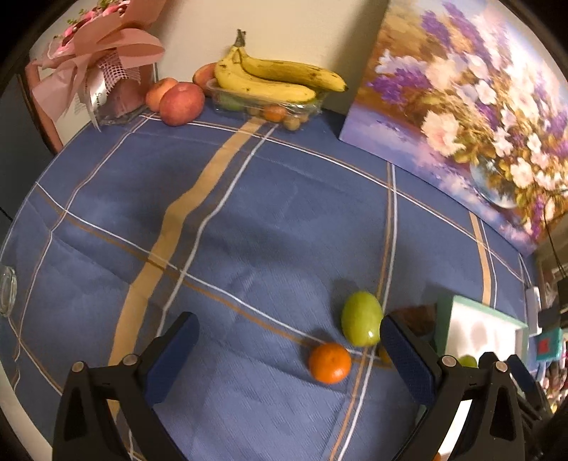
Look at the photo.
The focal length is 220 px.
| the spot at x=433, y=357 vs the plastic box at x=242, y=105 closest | the spot at x=433, y=357 |
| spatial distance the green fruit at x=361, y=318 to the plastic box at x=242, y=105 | 33.1 cm |
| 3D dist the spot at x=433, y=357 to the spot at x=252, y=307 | 15.0 cm |
